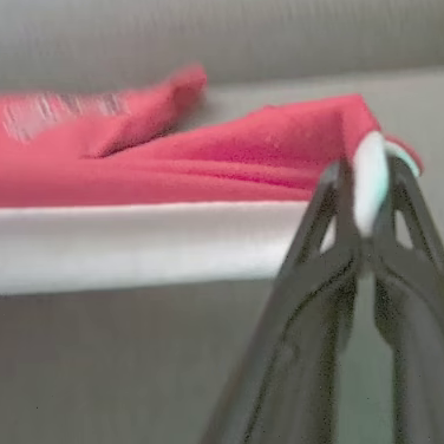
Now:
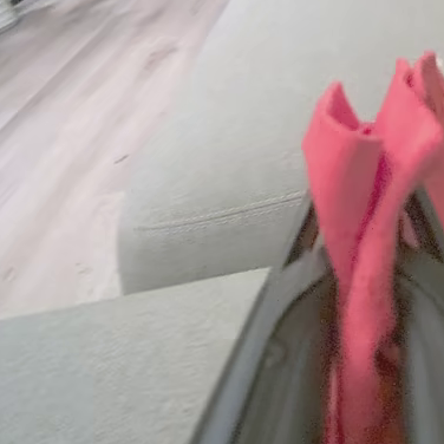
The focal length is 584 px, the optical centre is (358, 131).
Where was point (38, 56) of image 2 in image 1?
out of view
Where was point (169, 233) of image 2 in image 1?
out of view
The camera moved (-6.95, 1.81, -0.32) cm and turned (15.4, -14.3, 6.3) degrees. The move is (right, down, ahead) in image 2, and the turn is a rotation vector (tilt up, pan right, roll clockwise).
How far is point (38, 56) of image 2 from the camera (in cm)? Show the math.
In image 1: out of view, so can't triangulate
Depth by eye ≈ 239.7 cm
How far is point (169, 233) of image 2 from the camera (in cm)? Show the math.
In image 1: out of view, so can't triangulate
Depth by eye ≈ 49.1 cm
